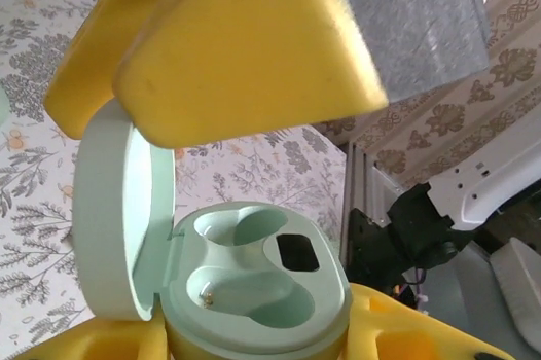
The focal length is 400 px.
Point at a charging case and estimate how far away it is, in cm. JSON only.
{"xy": [246, 280], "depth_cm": 8.2}
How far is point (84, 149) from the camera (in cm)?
6.4
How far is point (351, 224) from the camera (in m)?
0.603
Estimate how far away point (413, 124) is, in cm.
76.4
